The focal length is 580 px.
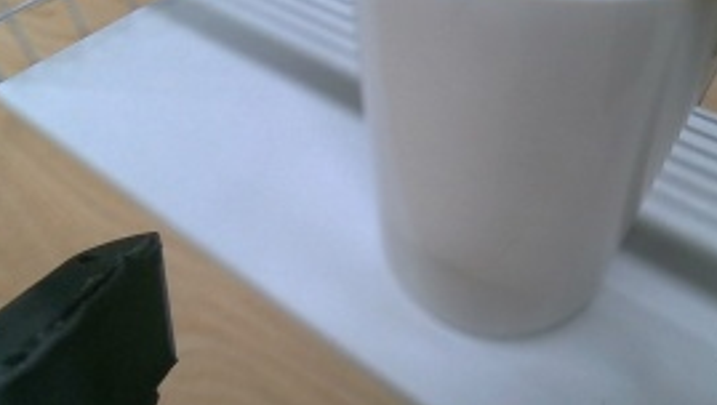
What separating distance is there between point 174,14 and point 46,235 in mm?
117

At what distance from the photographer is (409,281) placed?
157 mm

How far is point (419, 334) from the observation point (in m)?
0.157

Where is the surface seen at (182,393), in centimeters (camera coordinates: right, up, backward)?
(-4.9, -5.4, -16.8)

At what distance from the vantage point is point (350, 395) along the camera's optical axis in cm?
16.3

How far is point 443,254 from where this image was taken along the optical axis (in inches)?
5.21

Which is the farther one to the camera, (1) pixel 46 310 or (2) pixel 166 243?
(2) pixel 166 243

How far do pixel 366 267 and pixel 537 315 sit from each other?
5.2 centimetres

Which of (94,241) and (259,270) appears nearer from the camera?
(259,270)

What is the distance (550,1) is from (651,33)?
18 millimetres

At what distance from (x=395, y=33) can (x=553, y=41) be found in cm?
2.6

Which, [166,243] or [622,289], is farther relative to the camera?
[166,243]

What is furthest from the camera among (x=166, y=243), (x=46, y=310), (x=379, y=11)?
(x=166, y=243)

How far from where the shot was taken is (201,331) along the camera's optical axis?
0.592ft

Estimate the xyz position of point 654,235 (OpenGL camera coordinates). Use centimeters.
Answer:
(9.1, -1.0, -17.2)

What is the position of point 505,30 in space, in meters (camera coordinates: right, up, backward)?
(0.021, 0.024, -0.081)

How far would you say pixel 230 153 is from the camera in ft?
0.684

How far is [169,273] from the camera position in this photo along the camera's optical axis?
19.6 centimetres

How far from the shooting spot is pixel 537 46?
0.269 ft

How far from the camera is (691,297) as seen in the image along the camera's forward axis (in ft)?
0.518

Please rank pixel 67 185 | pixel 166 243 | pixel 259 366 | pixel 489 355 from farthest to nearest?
pixel 67 185
pixel 166 243
pixel 259 366
pixel 489 355

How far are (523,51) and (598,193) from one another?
0.041 metres
